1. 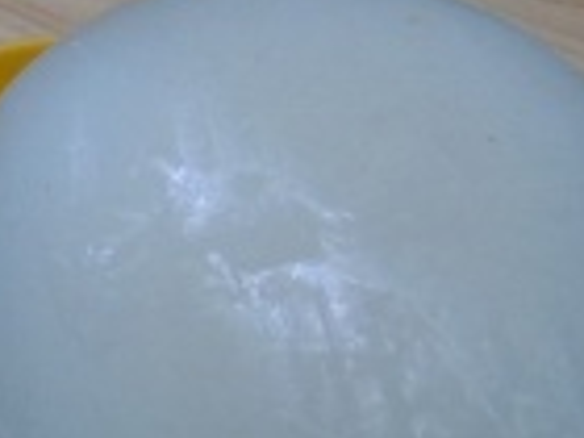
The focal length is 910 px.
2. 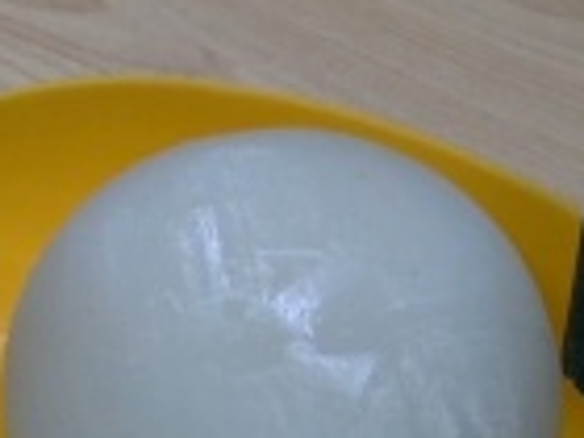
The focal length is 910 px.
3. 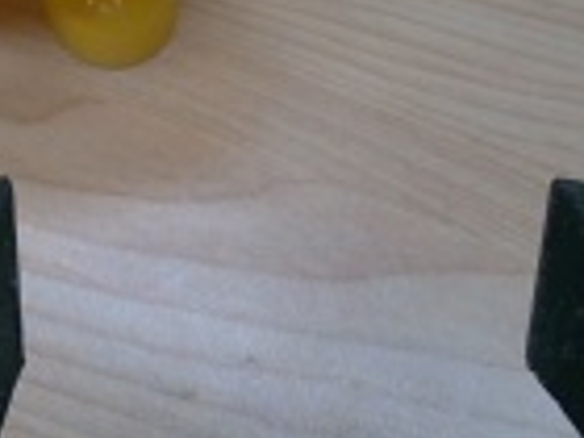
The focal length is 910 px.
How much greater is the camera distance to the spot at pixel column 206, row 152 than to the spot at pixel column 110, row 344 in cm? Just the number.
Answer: 2.6
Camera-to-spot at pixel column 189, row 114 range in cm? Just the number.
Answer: 20.3
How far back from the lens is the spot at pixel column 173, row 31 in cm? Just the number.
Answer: 21.7
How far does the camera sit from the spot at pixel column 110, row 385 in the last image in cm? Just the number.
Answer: 16.6
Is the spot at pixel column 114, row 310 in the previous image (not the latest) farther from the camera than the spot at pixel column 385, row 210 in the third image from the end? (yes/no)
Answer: yes
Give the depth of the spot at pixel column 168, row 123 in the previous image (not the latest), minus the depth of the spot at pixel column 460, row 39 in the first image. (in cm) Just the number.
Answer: 5.4
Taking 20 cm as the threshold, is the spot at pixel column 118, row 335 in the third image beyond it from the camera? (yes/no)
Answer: no
